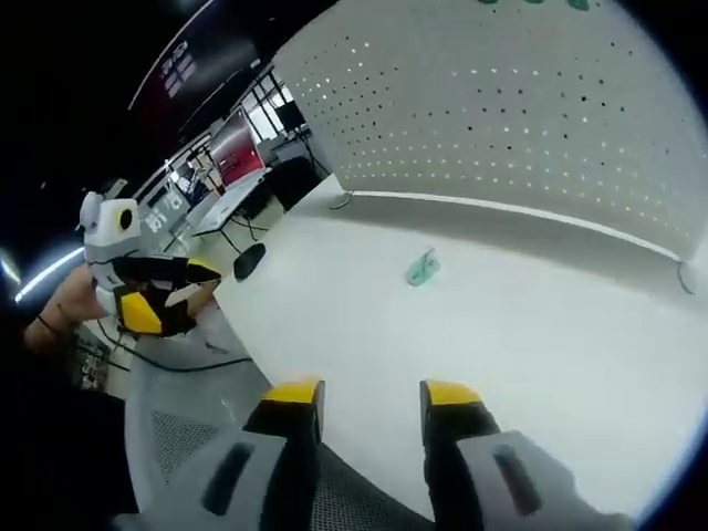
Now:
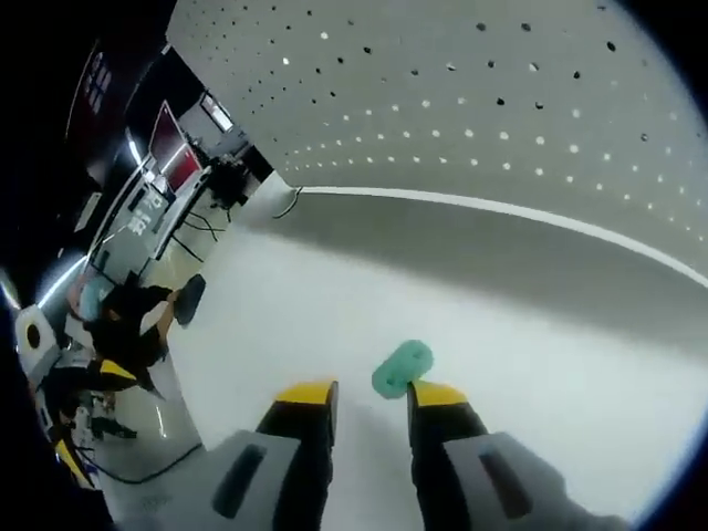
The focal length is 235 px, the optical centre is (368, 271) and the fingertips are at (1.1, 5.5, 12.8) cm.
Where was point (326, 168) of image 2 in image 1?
[379, 178]
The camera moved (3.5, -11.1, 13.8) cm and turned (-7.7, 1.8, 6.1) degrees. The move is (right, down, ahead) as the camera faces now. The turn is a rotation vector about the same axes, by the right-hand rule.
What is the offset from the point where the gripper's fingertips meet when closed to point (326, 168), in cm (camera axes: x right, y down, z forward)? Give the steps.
Match in image 1: (379, 178)
Lens distortion: too large to triangulate
Estimated depth ≈ 25.8 cm
Right of the camera ≈ -4.9 cm
Down from the camera ≈ -12.3 cm
Offset = (right, down, depth) - fingertips = (-4.9, -12.3, 25.8) - (1.1, 5.5, 12.8) = (-6.0, -17.8, 13.0) cm
Between the fingers? no
